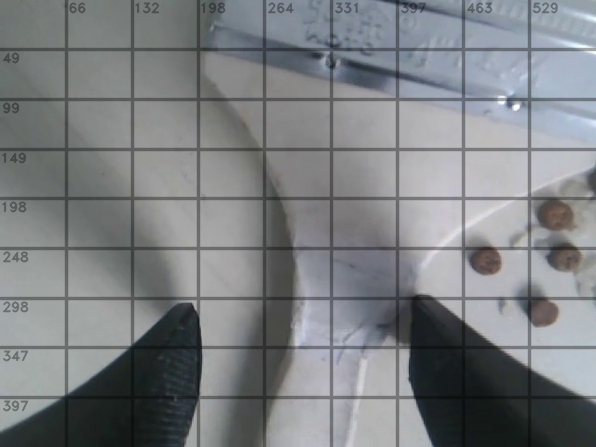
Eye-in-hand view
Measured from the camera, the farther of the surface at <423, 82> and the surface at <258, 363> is the surface at <258, 363>.
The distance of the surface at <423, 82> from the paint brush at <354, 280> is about 0.049 m.
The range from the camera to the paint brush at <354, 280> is 0.112 m.
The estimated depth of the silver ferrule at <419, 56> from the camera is 0.101 m.
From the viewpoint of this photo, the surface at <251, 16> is 0.102 m away.
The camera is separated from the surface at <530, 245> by 0.118 m.
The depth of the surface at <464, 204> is 0.107 m.
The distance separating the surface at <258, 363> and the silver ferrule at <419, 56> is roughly 0.092 m.
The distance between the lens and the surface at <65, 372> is 0.138 m.
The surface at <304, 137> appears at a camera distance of 0.107 m.
